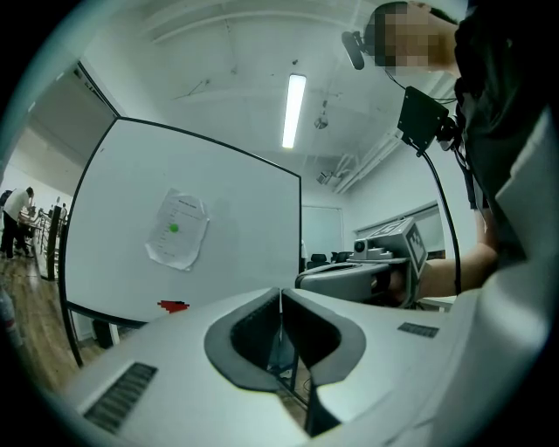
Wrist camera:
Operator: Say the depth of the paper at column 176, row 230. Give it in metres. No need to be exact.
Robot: That's 0.43 metres.
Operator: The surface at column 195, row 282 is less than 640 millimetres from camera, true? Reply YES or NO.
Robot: YES
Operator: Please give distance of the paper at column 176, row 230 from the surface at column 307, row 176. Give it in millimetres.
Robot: Somewhere around 3390 millimetres.
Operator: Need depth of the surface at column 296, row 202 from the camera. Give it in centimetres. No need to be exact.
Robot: It's 81 centimetres away.
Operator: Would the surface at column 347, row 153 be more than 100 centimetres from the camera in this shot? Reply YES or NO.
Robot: YES
